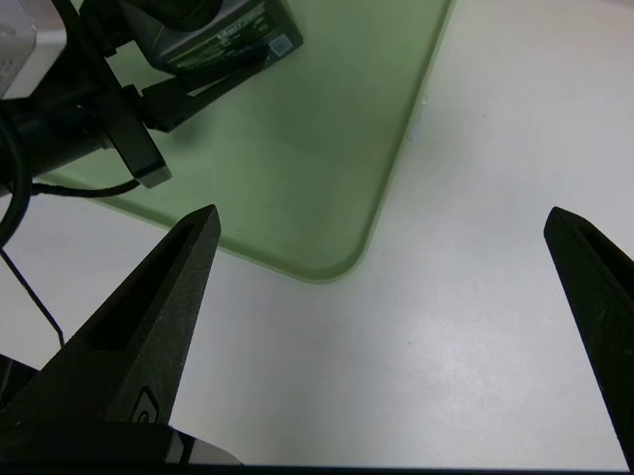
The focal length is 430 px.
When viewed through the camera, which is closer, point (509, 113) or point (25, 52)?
point (25, 52)

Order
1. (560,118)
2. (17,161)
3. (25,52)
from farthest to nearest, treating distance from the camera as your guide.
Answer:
(560,118)
(17,161)
(25,52)

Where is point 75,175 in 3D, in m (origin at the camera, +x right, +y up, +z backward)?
(-0.175, 0.045, -0.322)

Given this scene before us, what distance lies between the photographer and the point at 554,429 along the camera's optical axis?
10.66 inches

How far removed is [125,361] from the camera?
72 millimetres

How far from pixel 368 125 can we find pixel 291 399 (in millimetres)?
197

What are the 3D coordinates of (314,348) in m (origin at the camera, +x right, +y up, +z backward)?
(-0.002, -0.077, -0.298)

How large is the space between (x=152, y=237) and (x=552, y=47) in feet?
0.973

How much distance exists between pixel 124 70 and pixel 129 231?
11.3 cm

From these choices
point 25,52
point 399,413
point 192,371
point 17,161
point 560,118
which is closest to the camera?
point 25,52

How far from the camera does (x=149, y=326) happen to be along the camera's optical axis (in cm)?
8.0

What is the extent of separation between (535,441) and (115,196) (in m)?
0.337

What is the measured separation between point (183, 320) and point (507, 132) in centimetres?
24.2

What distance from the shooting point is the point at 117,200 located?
0.317 meters

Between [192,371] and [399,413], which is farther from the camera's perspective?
[192,371]

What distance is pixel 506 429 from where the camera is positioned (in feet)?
0.907

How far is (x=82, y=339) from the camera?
0.076m

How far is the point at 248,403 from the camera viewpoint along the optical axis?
12.20 inches

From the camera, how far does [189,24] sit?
189mm

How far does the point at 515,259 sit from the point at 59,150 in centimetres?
25.8

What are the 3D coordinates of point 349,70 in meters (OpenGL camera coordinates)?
(0.022, 0.110, -0.281)

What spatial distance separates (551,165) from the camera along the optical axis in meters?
0.263
